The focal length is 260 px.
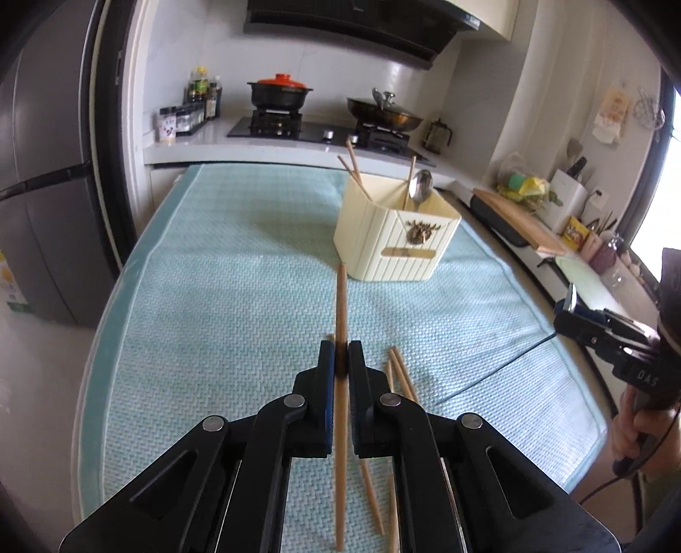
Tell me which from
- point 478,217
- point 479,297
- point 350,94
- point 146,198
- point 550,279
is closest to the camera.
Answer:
point 479,297

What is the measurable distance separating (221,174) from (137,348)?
502mm

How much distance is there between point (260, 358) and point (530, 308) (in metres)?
0.529

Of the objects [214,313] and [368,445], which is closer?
[368,445]

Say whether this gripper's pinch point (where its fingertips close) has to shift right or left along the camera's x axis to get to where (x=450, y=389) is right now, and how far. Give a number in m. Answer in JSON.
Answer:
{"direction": "right", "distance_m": 0.137}

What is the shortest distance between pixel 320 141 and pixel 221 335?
70.1 centimetres

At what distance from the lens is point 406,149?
37.57 inches

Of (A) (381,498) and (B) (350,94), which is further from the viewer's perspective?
(B) (350,94)

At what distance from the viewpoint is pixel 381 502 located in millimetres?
174

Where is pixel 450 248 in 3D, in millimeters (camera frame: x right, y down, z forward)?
(251, -74, 551)

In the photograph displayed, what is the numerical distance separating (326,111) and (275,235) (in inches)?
38.51

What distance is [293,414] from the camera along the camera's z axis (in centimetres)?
7.2

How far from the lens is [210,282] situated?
327 millimetres

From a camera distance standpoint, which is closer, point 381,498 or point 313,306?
point 381,498

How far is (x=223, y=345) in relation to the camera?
0.266 m

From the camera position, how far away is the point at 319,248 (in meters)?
0.436

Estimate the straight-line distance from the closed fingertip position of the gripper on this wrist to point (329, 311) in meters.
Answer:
0.210

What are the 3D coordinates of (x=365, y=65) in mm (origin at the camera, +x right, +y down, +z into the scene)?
(128, -1030, 935)

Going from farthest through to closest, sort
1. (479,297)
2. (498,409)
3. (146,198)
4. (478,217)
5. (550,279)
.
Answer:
(478,217) → (146,198) → (550,279) → (479,297) → (498,409)

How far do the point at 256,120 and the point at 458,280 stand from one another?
2.698 ft

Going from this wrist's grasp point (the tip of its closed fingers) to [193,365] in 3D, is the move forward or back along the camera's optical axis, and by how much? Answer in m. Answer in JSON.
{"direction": "forward", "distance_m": 0.109}

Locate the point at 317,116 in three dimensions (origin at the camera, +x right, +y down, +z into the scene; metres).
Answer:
(-0.102, -0.793, 1.086)

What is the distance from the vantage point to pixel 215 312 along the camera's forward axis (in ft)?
0.971

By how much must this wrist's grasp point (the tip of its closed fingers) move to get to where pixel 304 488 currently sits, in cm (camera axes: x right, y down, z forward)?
(-2.9, 14.6, 4.6)

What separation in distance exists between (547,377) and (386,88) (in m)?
1.333

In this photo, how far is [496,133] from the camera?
0.828 metres

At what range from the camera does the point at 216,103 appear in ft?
2.788
